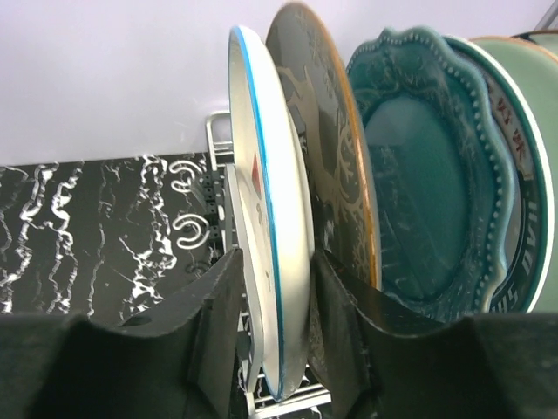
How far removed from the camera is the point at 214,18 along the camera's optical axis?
0.414m

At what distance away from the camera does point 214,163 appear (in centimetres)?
49.6

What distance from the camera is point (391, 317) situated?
76mm

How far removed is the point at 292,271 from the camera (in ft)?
0.414

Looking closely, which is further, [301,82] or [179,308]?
[301,82]

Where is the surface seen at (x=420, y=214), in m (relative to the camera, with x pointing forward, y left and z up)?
(0.200, -0.081, -0.001)

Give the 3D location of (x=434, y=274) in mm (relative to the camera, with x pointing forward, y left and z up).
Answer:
(192, -86, -35)

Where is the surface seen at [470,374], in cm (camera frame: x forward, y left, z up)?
(3.4, -1.9, -1.6)

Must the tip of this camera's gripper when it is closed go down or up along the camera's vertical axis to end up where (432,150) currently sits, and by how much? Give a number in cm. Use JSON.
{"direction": "up", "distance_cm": 5.3}

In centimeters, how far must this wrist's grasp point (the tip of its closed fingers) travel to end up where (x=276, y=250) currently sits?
2.5

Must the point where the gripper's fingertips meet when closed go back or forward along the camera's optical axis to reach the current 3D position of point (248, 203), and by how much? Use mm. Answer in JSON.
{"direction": "forward", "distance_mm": 102}

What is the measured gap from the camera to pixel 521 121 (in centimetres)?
14.4

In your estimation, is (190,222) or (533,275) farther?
(190,222)

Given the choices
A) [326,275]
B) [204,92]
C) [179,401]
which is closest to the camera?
[179,401]

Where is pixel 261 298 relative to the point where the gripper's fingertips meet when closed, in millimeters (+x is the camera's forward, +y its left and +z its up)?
(66, 12, -35)

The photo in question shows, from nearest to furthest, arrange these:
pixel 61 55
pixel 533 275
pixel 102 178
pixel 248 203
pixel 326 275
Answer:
pixel 326 275 < pixel 533 275 < pixel 248 203 < pixel 61 55 < pixel 102 178

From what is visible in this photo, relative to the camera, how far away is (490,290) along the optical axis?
0.139 meters

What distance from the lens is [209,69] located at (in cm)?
47.0

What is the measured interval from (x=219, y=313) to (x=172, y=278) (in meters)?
0.401

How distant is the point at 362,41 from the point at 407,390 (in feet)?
1.699

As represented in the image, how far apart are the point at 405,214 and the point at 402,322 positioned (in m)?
0.153

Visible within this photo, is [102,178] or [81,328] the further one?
[102,178]

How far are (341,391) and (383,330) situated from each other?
0.112 feet

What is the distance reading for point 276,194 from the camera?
122 mm

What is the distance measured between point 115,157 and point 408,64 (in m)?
0.520

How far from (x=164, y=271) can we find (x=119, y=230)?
0.097m

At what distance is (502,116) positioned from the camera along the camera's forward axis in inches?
5.93
